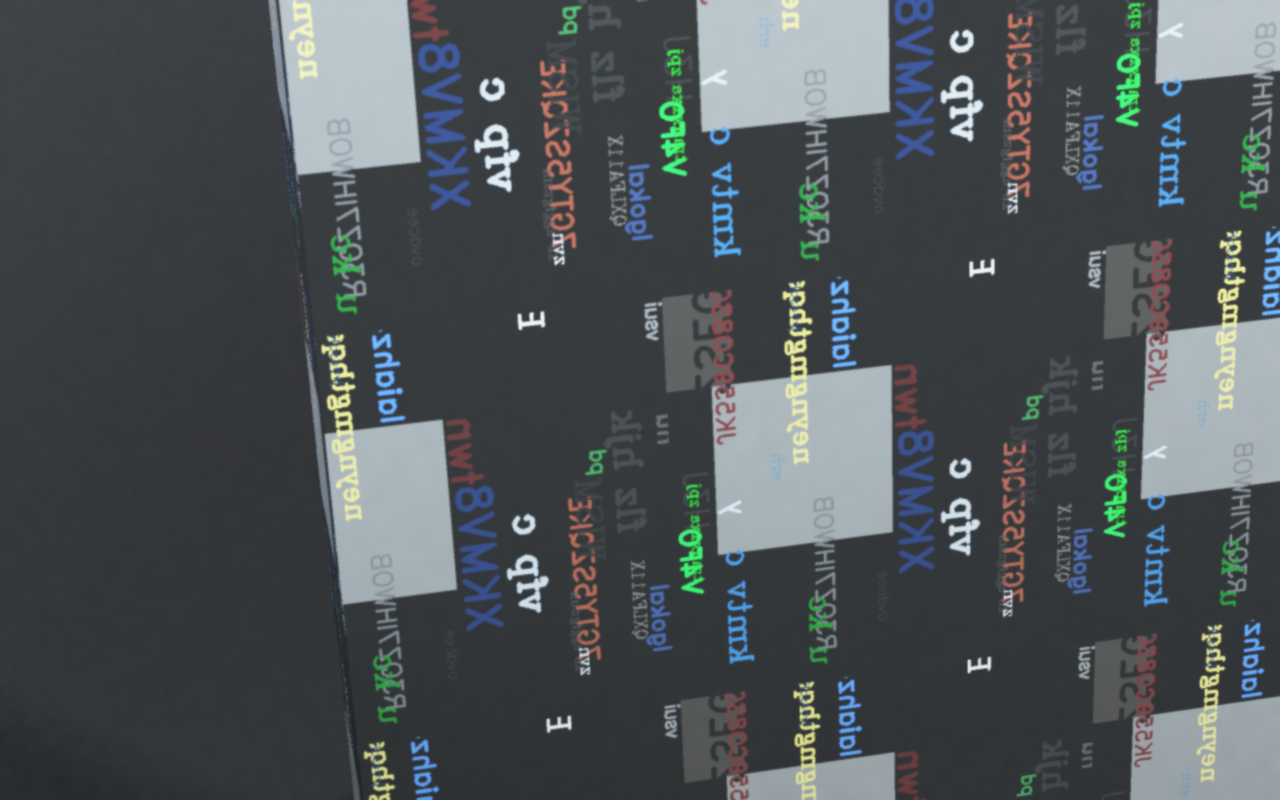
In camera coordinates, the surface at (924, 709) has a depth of 0.519 metres.
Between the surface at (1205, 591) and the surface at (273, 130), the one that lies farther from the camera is the surface at (273, 130).
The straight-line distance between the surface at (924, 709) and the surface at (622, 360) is 0.100 metres.
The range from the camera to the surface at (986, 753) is 0.526 metres.
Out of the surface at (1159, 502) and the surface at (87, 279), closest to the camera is the surface at (1159, 502).
